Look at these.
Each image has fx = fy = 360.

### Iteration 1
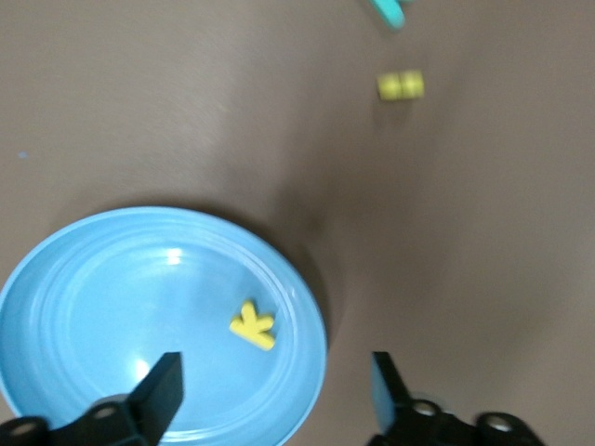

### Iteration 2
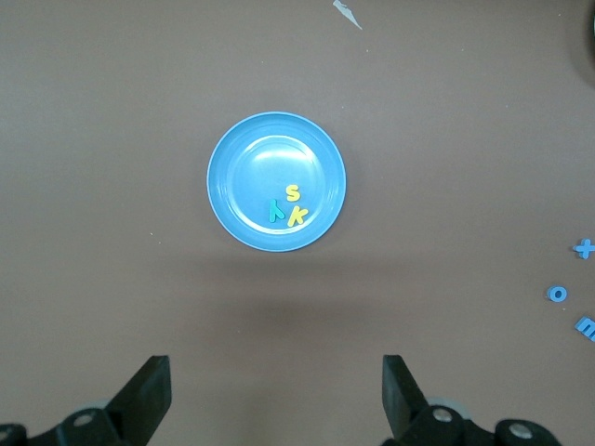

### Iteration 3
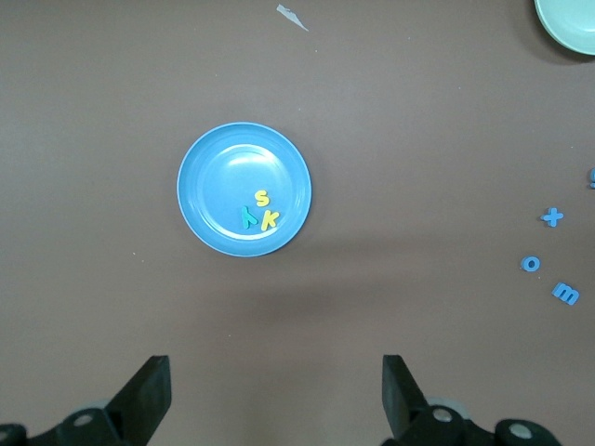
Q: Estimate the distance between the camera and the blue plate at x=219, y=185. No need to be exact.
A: 544 millimetres
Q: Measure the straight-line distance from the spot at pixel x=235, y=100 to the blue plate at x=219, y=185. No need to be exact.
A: 128 millimetres
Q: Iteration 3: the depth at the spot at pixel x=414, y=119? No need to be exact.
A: 531 millimetres
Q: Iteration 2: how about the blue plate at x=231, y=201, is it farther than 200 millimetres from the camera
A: yes
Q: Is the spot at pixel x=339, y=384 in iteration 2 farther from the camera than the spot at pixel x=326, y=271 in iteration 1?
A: yes
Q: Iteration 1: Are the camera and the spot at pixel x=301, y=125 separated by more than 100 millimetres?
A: yes
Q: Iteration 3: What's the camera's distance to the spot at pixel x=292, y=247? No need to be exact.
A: 564 millimetres
